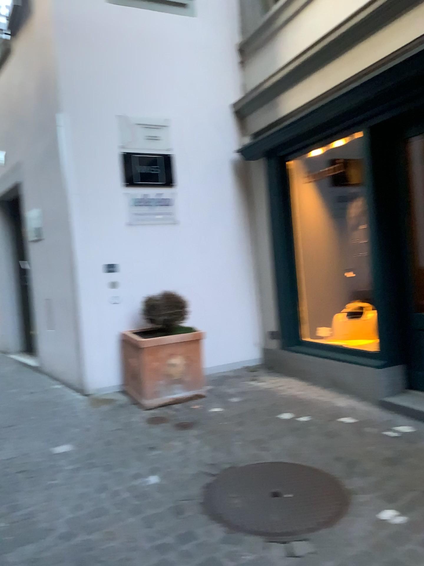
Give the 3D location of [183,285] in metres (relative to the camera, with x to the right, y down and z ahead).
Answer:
(-0.27, 0.08, 4.55)

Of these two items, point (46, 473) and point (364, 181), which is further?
point (364, 181)

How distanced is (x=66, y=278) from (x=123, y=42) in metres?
2.22

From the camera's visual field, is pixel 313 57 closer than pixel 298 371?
Yes

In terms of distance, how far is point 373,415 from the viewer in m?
3.22

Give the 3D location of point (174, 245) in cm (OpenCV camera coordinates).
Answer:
(-35, -30, 453)

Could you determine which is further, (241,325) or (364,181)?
(241,325)

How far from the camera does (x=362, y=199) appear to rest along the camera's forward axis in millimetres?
3551

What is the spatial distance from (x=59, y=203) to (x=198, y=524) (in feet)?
9.46

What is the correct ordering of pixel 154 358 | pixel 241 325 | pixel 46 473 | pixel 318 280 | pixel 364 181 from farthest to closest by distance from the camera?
pixel 241 325 > pixel 318 280 > pixel 154 358 > pixel 364 181 > pixel 46 473

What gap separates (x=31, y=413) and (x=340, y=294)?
9.03 ft

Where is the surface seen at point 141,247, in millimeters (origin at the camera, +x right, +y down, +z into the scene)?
(-651, -272, 4398)

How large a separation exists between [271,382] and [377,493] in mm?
1941

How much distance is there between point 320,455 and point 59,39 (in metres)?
3.90

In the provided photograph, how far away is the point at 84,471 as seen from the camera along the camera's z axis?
272 centimetres

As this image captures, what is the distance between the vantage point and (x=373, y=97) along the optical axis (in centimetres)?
315

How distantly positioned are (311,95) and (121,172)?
1790mm

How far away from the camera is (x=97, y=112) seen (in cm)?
424

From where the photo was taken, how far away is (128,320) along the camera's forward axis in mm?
4352

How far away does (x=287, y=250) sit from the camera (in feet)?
15.0

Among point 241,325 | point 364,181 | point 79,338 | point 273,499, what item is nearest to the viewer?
point 273,499

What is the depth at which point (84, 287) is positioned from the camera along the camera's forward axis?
4.21 metres

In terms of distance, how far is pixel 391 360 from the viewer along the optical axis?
361 centimetres
